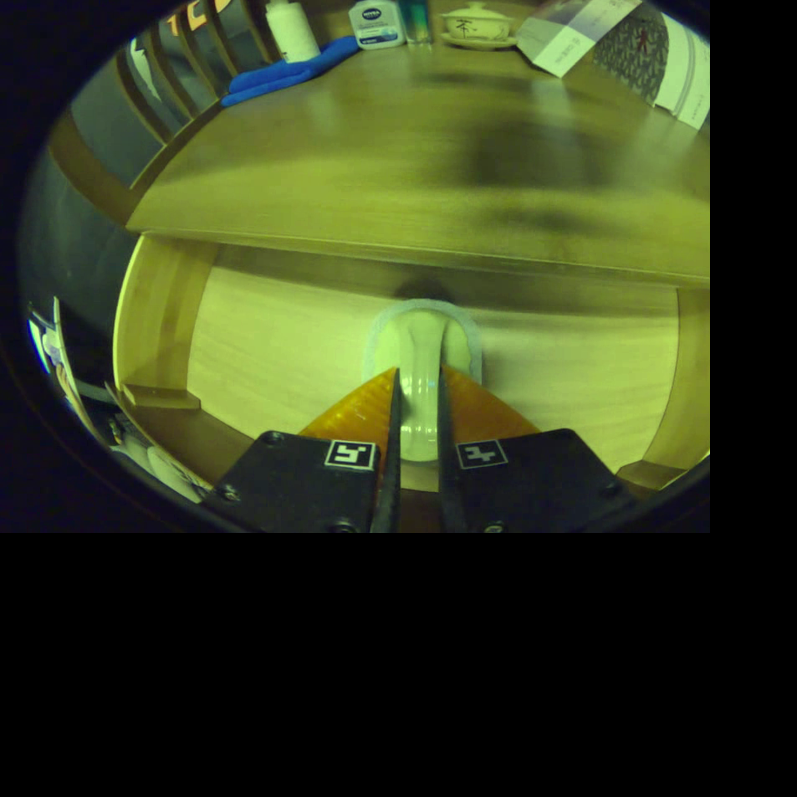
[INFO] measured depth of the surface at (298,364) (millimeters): 207
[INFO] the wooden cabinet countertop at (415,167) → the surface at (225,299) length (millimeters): 244
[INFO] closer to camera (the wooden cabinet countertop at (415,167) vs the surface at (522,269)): surface at (522,269)
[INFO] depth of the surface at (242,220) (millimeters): 125
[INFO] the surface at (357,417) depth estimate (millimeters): 89
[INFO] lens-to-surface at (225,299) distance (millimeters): 262
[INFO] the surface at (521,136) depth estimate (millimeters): 97
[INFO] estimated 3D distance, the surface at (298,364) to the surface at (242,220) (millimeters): 142
